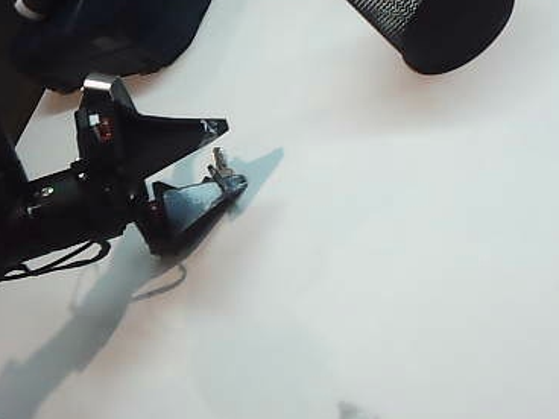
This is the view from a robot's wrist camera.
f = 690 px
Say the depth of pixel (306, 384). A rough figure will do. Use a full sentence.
The depth of pixel (306, 384) is 41 cm.
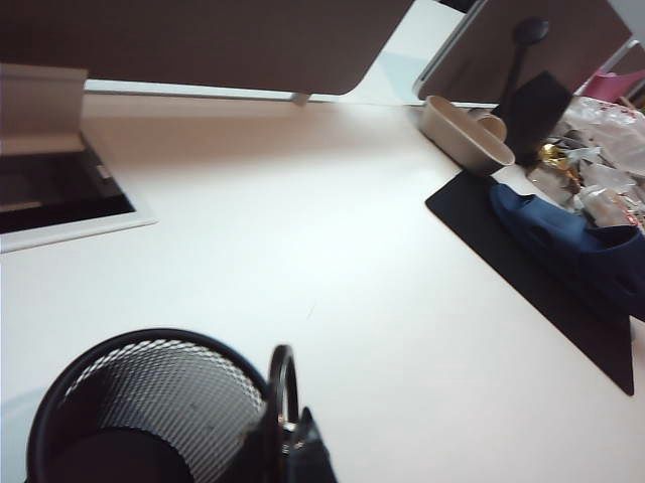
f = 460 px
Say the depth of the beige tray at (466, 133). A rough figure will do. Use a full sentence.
The depth of the beige tray at (466, 133) is 85 cm.
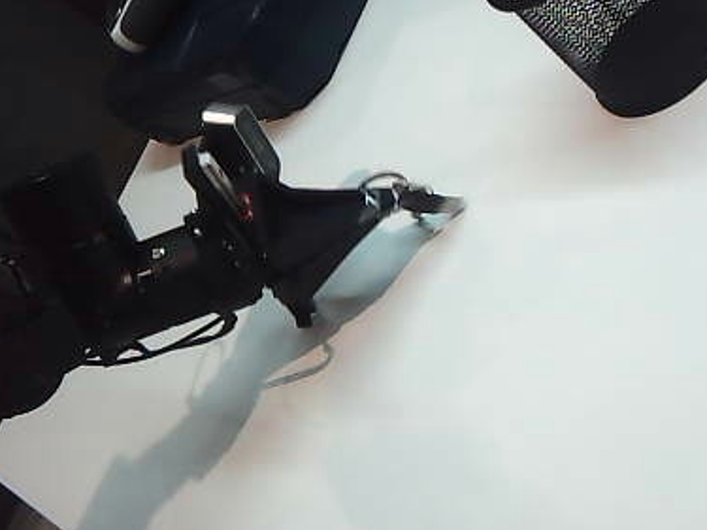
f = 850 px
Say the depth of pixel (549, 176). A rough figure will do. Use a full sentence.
The depth of pixel (549, 176) is 48 cm.
